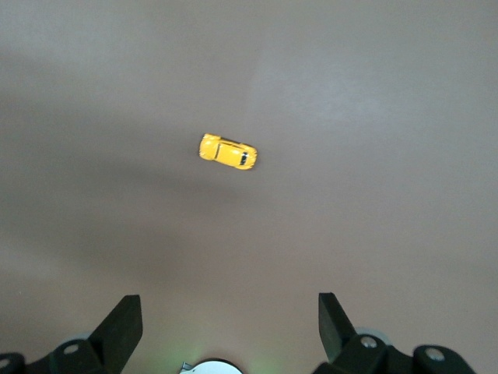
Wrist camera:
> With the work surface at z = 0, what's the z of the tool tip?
I'd estimate 42.5 cm.
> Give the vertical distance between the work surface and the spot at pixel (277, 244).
Its height is 0.0 cm.
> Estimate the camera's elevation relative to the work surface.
It's 56.8 cm up.
